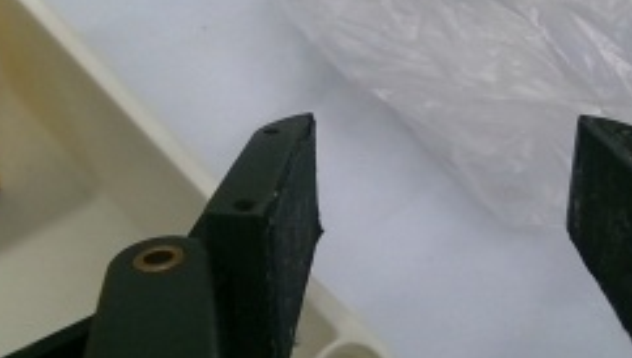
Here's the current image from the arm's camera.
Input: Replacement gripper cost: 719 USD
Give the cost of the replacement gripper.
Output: 719 USD
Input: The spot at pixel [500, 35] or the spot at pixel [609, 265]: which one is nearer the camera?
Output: The spot at pixel [609, 265].
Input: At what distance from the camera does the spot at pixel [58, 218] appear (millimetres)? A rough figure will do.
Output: 208 millimetres.
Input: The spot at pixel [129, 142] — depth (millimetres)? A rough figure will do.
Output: 151 millimetres.
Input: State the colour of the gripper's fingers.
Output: The gripper's fingers are black.
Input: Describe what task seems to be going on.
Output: The open gripper seems to be reaching toward something on the white surface, perhaps to pick it up.
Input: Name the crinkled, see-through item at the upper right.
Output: It looks like a clear plastic bag or plastic wrap.
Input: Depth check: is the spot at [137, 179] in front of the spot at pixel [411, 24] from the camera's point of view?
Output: Yes.
